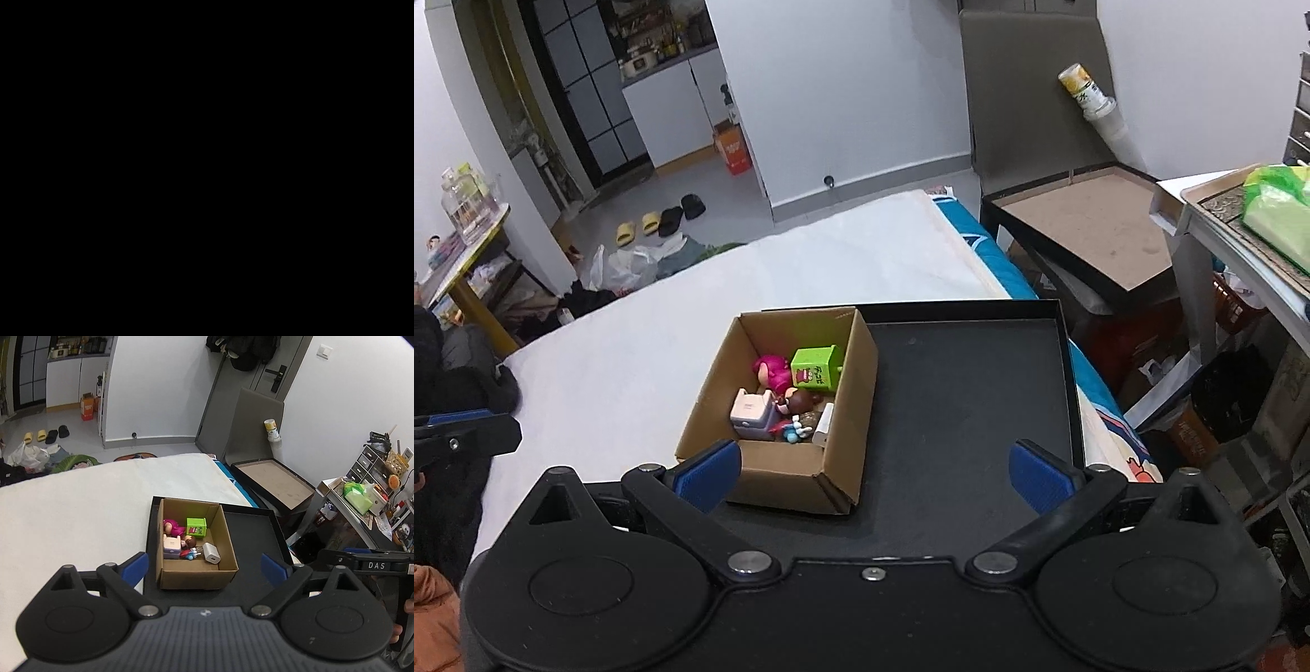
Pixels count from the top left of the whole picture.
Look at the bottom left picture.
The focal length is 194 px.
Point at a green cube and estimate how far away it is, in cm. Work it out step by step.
Position in the image: (197, 526)
Endpoints: (186, 527), (207, 528)
Size in pixels = sqrt((207 - 186)^2 + (528 - 527)^2) = 21 px
Actual size ≈ 5.4 cm
Depth = focal length * actual size / size in pixels = 194 * 5.4 / 21 = 49.9 cm
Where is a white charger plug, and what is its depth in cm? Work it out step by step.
Position in the image: (211, 556)
Endpoints: (206, 542), (215, 564)
Size in pixels = sqrt((215 - 206)^2 + (564 - 542)^2) = 24 px
Actual size ≈ 6.0 cm
Depth = focal length * actual size / size in pixels = 194 * 6.0 / 24 = 48.5 cm
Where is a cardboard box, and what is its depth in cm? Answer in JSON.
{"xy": [197, 576], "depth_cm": 36.5}
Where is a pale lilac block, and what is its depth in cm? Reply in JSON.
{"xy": [172, 546], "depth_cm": 43.9}
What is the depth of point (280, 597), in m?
0.066
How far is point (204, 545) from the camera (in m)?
0.485
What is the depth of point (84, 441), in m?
1.487
